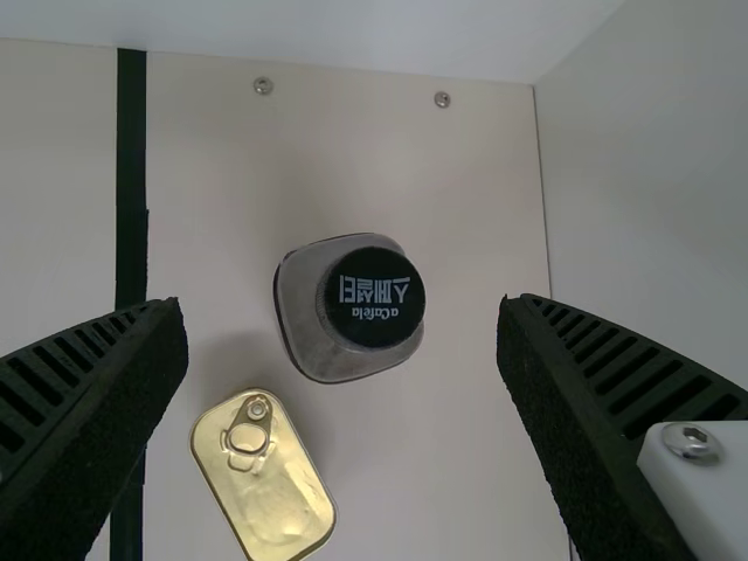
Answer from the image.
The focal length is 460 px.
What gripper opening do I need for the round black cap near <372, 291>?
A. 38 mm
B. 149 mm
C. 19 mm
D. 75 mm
A. 38 mm
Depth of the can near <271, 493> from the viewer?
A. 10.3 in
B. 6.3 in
A. 10.3 in
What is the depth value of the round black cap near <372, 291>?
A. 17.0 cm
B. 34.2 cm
A. 17.0 cm
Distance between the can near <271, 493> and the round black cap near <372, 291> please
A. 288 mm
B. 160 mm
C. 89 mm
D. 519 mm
B. 160 mm
